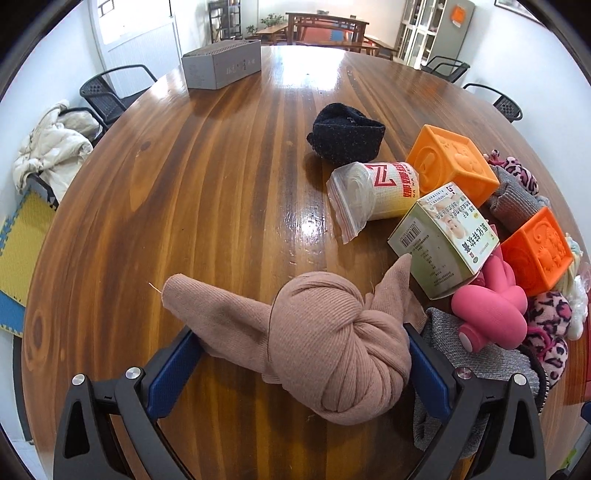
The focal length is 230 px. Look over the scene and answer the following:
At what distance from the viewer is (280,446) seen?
0.288ft

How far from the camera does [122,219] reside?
0.139 meters

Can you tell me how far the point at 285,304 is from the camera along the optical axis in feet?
0.263

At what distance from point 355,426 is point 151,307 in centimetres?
13.5

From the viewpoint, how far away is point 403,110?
0.776ft

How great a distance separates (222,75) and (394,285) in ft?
1.075

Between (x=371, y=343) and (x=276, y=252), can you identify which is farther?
(x=276, y=252)

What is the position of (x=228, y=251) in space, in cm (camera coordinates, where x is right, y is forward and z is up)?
(-4.3, 13.3, 0.5)

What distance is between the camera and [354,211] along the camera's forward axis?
12.7cm

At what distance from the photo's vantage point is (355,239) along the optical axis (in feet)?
0.464

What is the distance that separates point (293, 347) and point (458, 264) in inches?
3.51

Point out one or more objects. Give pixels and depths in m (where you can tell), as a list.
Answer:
- grey box [222, 65]
- wooden table [207, 192]: 0.151 m

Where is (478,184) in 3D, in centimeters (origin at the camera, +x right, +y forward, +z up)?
(12.6, 11.6, 5.3)

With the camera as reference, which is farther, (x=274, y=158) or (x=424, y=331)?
(x=274, y=158)

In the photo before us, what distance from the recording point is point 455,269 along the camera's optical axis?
9.8cm

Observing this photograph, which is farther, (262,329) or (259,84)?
(259,84)

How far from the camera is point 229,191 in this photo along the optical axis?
0.152 metres

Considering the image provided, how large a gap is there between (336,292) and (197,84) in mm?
348
